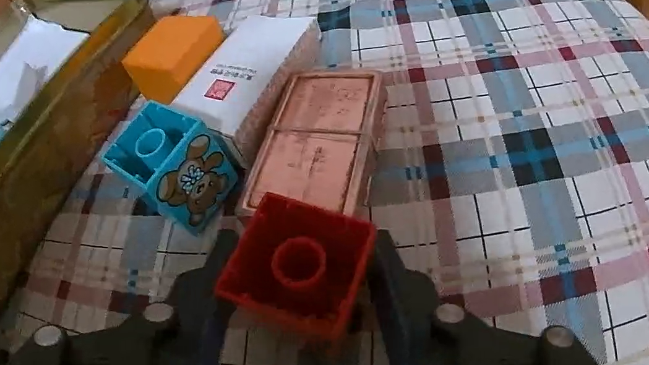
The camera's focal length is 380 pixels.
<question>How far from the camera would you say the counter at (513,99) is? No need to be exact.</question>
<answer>15 cm</answer>
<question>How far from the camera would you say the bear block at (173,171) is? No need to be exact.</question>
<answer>12 cm</answer>
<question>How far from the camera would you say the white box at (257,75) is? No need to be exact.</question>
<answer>16 cm</answer>
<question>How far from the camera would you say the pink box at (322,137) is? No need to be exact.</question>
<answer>14 cm</answer>
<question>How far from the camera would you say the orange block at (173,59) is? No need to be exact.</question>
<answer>17 cm</answer>
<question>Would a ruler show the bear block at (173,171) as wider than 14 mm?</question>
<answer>Yep</answer>
